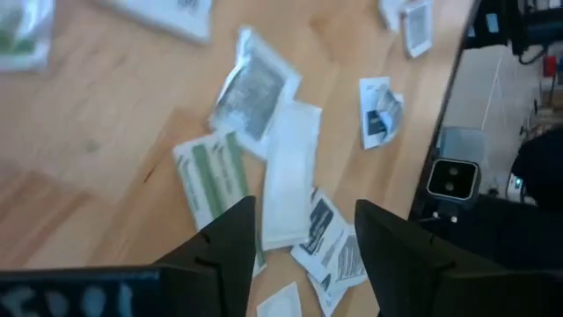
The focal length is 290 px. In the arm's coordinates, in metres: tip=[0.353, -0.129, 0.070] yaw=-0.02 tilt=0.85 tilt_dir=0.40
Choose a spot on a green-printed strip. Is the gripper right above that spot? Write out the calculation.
Green-printed strip: pixel (211, 180)
Spot straight below the gripper: (224, 195)
Gap right in the image: about -0.007 m
Gap up in the image: about 0.009 m
Image right, in the arm's axes = (cos(yaw), sin(yaw)) = (cos(-0.02), sin(-0.02)) = (1.000, -0.020)
Image up, in the arm's axes = (-sin(yaw), cos(yaw)) = (0.020, 1.000)
Move = gap right * image right + gap up * image up = -0.007 * (1.000, -0.020) + 0.009 * (0.020, 1.000) = (-0.007, 0.009) m
New position = tip + move = (0.353, -0.129) + (-0.007, 0.009) = (0.346, -0.120) m
Length of the move = sqrt((-0.007)^2 + 0.009^2) = 0.011 m
Lined up (within 0.02 m)? 0.011 < 0.02, so yes
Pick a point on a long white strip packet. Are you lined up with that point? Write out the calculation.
Long white strip packet: pixel (288, 172)
Spot straight below the gripper: (224, 195)
Gap right in the image: about 0.046 m
Gap up in the image: about 0.010 m
Image right, in the arm's axes = (cos(yaw), sin(yaw)) = (cos(-0.02), sin(-0.02)) = (1.000, -0.020)
Image up, in the arm's axes = (-sin(yaw), cos(yaw)) = (0.020, 1.000)
Move = gap right * image right + gap up * image up = 0.046 * (1.000, -0.020) + 0.010 * (0.020, 1.000) = (0.046, 0.009) m
New position = tip + move = (0.353, -0.129) + (0.046, 0.009) = (0.399, -0.120) m
Length of the move = sqrt(0.046^2 + 0.009^2) = 0.047 m
Lined up (within 0.02 m)? 0.047 >= 0.02, so no
